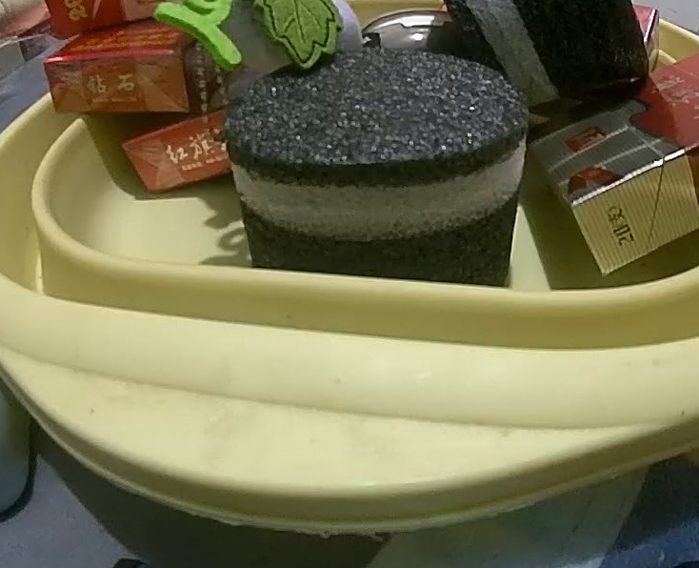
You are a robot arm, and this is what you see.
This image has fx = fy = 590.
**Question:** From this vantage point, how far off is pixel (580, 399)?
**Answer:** 7.4cm

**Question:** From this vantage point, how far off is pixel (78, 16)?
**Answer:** 17.2cm

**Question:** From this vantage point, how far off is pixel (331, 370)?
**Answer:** 8.2cm

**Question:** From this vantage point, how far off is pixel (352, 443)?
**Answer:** 7.6cm

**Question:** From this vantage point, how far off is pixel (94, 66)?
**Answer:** 16.2cm

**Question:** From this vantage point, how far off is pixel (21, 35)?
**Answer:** 32.1cm

